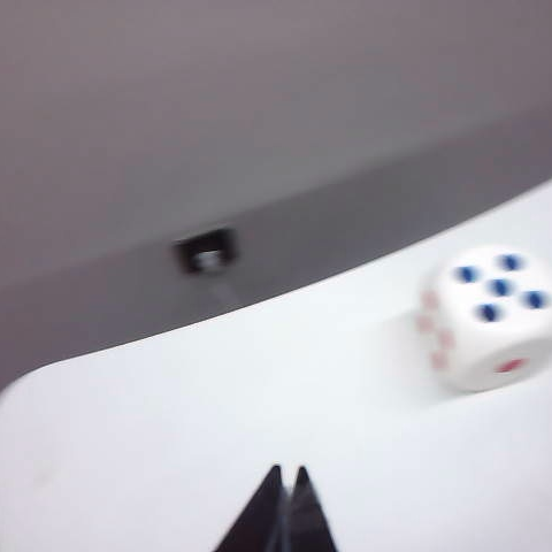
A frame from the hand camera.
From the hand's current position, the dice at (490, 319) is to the right.
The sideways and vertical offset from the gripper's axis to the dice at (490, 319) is 4.4 in to the right and 4.8 in down.
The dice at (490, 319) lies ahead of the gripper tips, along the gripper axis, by 9.4 in.
